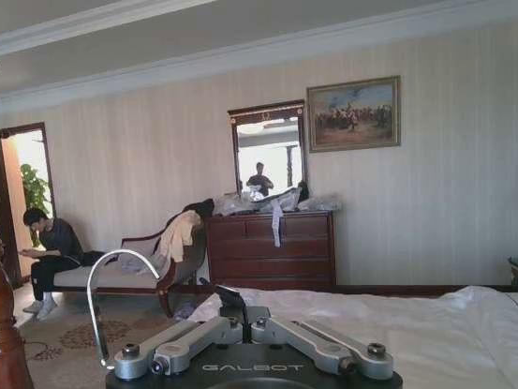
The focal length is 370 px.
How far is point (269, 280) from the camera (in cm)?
336.0
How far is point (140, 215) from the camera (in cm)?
425.5
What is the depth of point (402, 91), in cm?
325.3
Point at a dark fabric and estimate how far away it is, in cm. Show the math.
Location: (61, 238)
Edge pixels: (50, 228), (80, 261)
Size in the image = √((80 - 50)² + (261 - 228)²) = 45 px
Real size ≈ 48.1 cm
Distance from the camera = focal length · real size / size in the image = 370 · 48.1 / 45 = 395.5 cm
